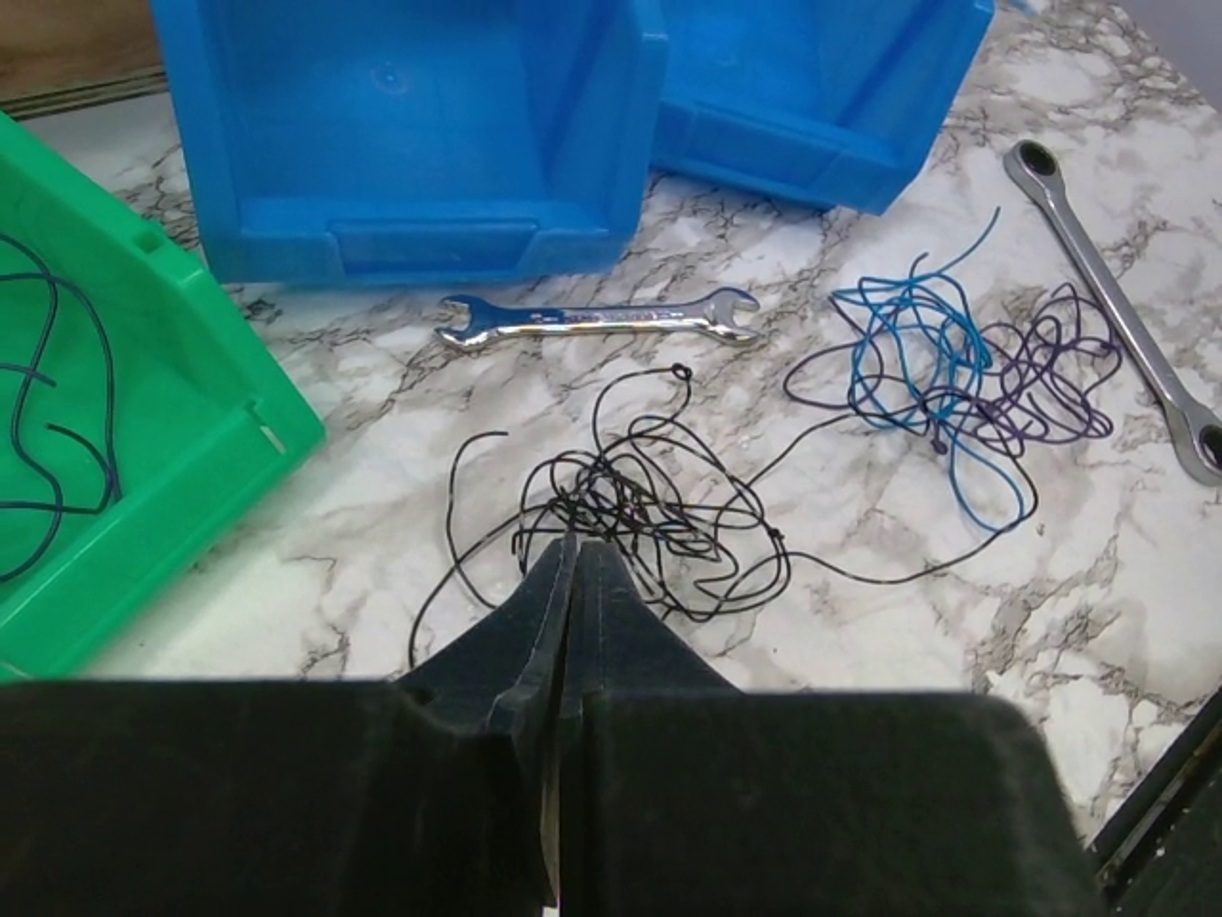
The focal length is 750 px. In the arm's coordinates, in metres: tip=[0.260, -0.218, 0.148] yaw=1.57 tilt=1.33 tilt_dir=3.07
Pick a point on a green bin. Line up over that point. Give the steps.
Green bin: pixel (174, 383)
Spot straight below the gripper: (498, 675)
Gap right in the image ~ -0.124 m
Gap up in the image ~ 0.094 m
Image right, in the arm's axes = (cos(yaw), sin(yaw)) = (cos(1.57), sin(1.57)) = (0.001, 1.000)
Image up, in the arm's axes = (-sin(yaw), cos(yaw)) = (-1.000, 0.001)
Move = gap right * image right + gap up * image up = -0.124 * (0.001, 1.000) + 0.094 * (-1.000, 0.001) = (-0.094, -0.124) m
Target = tip + move = (0.260, -0.218) + (-0.094, -0.124) = (0.166, -0.342) m
Distance to move = sqrt((-0.094)**2 + (-0.124)**2) = 0.156 m
Lined up before the move (within 0.02 m)? 0.156 >= 0.02, so no
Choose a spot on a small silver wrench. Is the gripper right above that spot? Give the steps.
Small silver wrench: pixel (596, 318)
Spot straight below the gripper: (498, 675)
Gap right in the image ~ 0.031 m
Gap up in the image ~ 0.152 m
Image right, in the arm's axes = (cos(yaw), sin(yaw)) = (cos(1.57), sin(1.57)) = (0.001, 1.000)
Image up, in the arm's axes = (-sin(yaw), cos(yaw)) = (-1.000, 0.001)
Move = gap right * image right + gap up * image up = 0.031 * (0.001, 1.000) + 0.152 * (-1.000, 0.001) = (-0.152, 0.031) m
Target = tip + move = (0.260, -0.218) + (-0.152, 0.031) = (0.108, -0.187) m
Distance to move = sqrt((-0.152)**2 + 0.031**2) = 0.155 m
Lined up (within 0.02 m)? 0.155 >= 0.02, so no
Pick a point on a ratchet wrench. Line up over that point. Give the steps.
Ratchet wrench: pixel (1117, 308)
Spot straight below the gripper: (498, 675)
Gap right in the image ~ 0.341 m
Gap up in the image ~ 0.220 m
Image right, in the arm's axes = (cos(yaw), sin(yaw)) = (cos(1.57), sin(1.57)) = (0.001, 1.000)
Image up, in the arm's axes = (-sin(yaw), cos(yaw)) = (-1.000, 0.001)
Move = gap right * image right + gap up * image up = 0.341 * (0.001, 1.000) + 0.220 * (-1.000, 0.001) = (-0.220, 0.341) m
Target = tip + move = (0.260, -0.218) + (-0.220, 0.341) = (0.040, 0.123) m
Distance to move = sqrt((-0.220)**2 + 0.341**2) = 0.406 m
Lined up before the move (within 0.02 m)? 0.406 >= 0.02, so no
